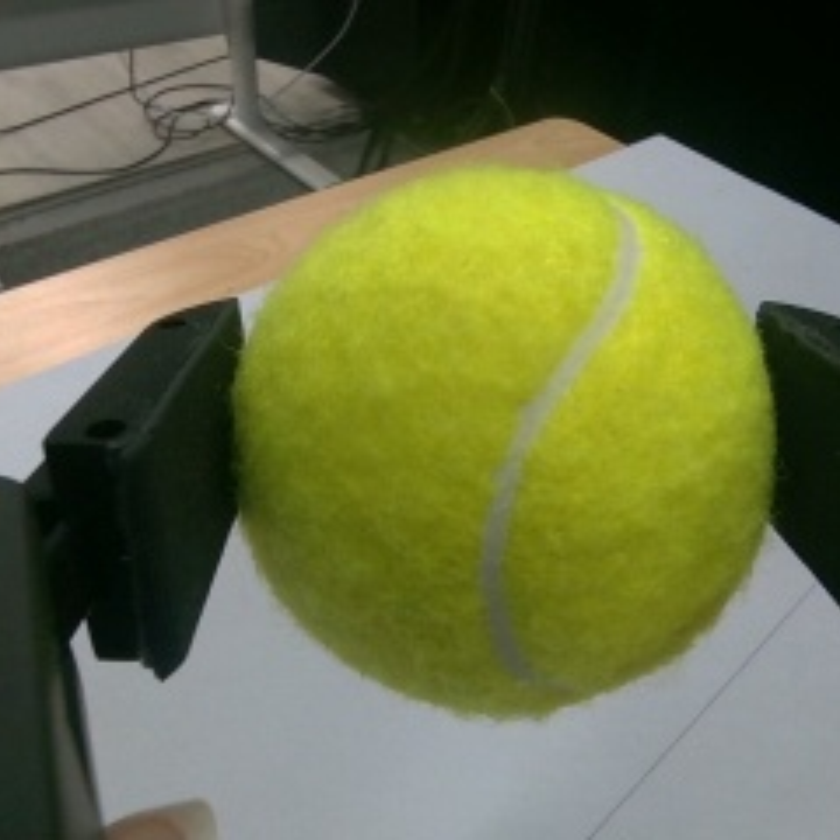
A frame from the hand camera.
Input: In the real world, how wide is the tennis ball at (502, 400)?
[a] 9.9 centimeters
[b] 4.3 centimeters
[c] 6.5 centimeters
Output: [c] 6.5 centimeters
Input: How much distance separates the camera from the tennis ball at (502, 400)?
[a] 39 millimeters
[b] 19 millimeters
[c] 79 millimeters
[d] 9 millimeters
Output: [c] 79 millimeters
